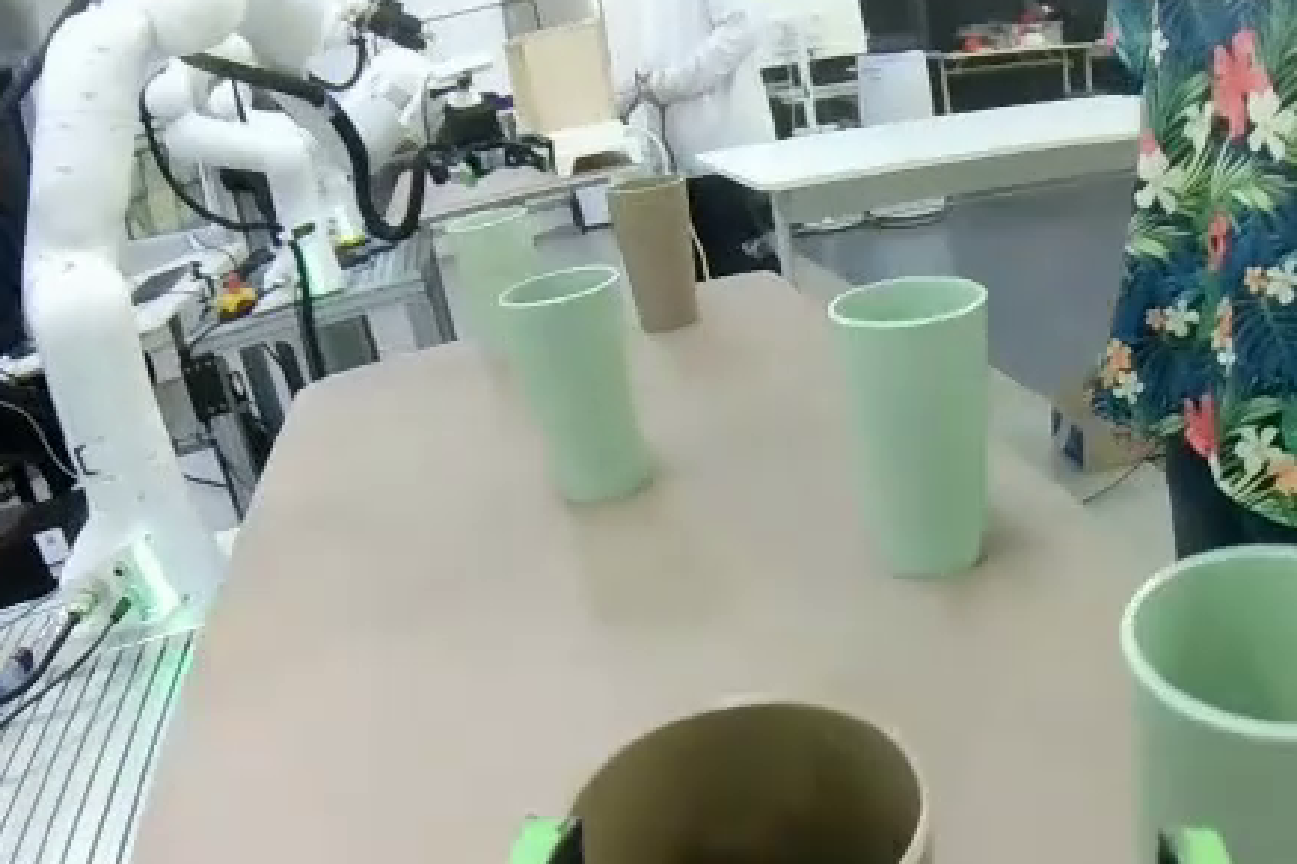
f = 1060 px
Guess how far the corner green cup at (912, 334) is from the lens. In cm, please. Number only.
54

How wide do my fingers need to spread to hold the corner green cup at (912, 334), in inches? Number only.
3

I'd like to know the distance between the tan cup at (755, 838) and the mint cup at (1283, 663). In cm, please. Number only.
17

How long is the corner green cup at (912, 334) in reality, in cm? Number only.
17

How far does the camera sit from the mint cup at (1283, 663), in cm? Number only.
30

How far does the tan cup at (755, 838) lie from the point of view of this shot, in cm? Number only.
28

